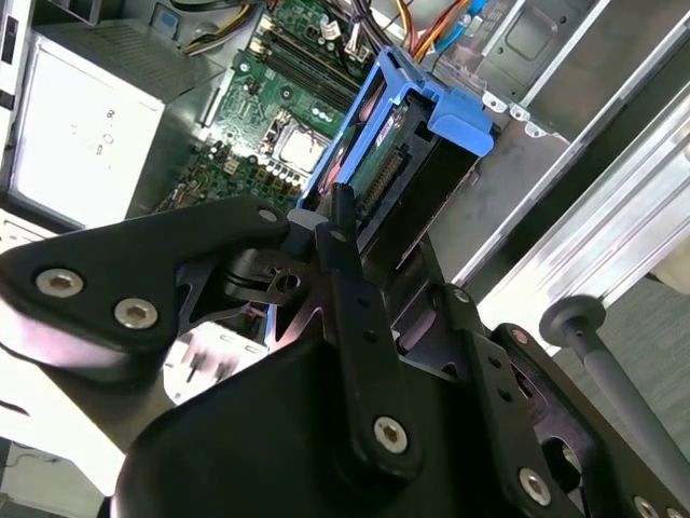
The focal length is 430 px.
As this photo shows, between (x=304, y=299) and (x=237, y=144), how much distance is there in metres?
0.344

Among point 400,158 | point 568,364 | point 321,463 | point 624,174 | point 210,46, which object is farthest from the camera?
point 568,364

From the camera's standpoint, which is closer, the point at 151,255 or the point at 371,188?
the point at 151,255

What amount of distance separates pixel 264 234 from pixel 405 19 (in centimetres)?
27.0

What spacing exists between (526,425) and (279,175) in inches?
15.05

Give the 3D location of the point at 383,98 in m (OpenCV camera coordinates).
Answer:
(0.014, -0.055, 0.148)

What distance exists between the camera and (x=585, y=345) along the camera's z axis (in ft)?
1.633

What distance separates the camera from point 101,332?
0.063 m

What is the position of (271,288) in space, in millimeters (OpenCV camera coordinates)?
(-19, 8, 111)

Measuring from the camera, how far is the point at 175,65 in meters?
0.332

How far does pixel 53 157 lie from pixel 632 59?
1.265ft

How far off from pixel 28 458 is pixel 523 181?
2392 millimetres

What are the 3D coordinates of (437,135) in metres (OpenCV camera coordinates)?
(0.028, -0.036, 0.127)

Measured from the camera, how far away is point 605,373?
476mm

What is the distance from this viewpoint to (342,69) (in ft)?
1.218

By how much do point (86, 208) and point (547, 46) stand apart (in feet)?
1.343

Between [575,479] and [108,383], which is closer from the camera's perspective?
[108,383]

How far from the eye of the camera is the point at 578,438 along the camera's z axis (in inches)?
3.72

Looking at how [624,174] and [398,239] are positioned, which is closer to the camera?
[398,239]

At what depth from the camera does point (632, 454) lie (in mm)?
91

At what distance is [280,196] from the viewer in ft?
1.474

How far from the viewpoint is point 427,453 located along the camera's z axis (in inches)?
2.87

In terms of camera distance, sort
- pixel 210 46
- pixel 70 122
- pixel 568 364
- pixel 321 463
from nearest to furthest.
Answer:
1. pixel 321 463
2. pixel 70 122
3. pixel 210 46
4. pixel 568 364
